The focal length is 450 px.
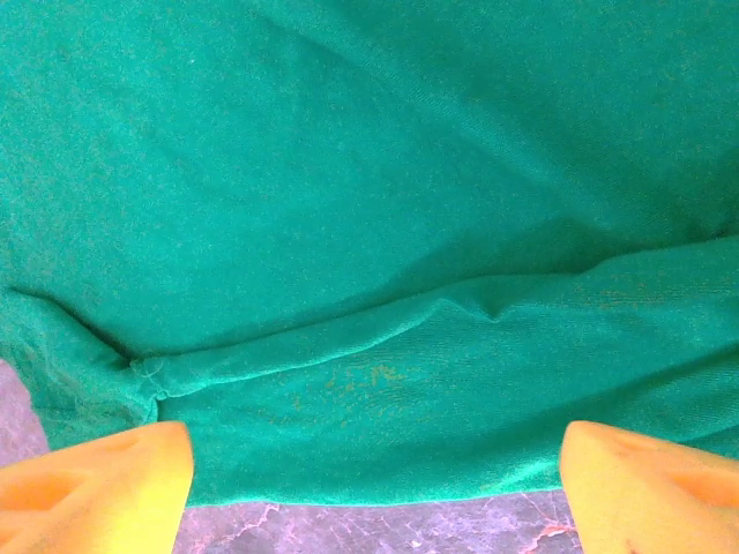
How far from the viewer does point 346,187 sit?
166mm

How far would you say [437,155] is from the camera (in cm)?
14.6

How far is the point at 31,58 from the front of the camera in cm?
22.4

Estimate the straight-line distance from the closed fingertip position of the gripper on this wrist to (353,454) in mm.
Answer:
130

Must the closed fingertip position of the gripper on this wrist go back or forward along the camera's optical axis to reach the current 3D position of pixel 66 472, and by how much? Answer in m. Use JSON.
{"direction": "back", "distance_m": 0.023}

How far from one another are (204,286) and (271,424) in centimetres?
7.9

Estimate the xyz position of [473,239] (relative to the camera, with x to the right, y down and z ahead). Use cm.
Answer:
(3.3, -1.1, 15.0)

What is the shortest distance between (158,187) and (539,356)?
0.597 feet

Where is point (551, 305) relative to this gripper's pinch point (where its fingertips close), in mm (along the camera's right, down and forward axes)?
(57, -25, 52)

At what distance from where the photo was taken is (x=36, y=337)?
12.18 inches

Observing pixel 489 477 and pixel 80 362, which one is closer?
pixel 489 477

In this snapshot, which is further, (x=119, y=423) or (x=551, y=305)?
(x=119, y=423)

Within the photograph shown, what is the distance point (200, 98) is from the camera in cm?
18.3

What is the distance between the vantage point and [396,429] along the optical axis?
0.20m

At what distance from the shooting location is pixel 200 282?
0.718ft

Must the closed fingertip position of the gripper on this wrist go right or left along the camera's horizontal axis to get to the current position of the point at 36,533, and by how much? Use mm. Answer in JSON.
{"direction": "left", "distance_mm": 42}

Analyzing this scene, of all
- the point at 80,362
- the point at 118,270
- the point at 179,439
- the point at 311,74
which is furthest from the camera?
the point at 80,362

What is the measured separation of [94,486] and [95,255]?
22.6cm

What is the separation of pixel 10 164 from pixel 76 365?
128 millimetres

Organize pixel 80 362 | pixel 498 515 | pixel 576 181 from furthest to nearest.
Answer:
pixel 80 362, pixel 498 515, pixel 576 181

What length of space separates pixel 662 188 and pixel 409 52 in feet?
0.27

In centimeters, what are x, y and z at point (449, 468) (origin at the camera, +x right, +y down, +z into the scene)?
(3.1, 8.1, 18.6)

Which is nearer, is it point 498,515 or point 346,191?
point 346,191

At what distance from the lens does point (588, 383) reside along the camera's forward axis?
0.494 feet

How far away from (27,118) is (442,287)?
0.24 metres

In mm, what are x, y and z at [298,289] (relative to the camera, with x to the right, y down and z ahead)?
(-32, 7, 193)

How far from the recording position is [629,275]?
0.433 ft
